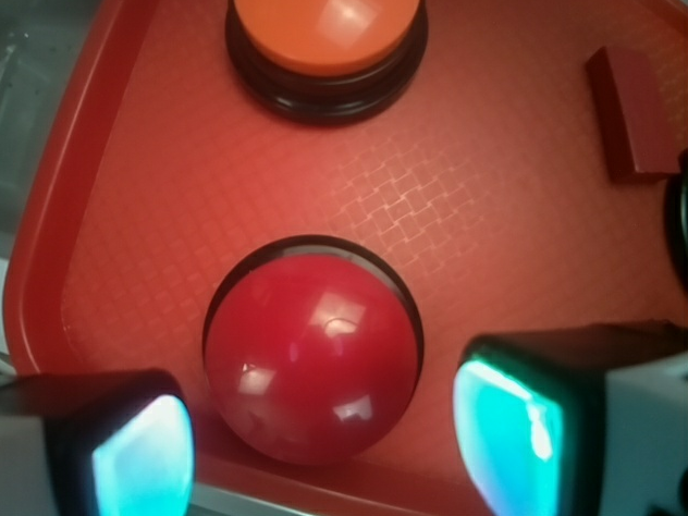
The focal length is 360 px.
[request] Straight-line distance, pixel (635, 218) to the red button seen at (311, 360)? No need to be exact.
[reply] Approximately 159 mm.
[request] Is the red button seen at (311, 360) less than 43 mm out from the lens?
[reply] Nope.
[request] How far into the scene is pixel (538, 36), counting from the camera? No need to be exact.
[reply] Approximately 163 mm.
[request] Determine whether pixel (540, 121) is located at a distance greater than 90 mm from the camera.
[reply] Yep.
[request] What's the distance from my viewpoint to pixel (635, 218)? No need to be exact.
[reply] Approximately 158 mm.
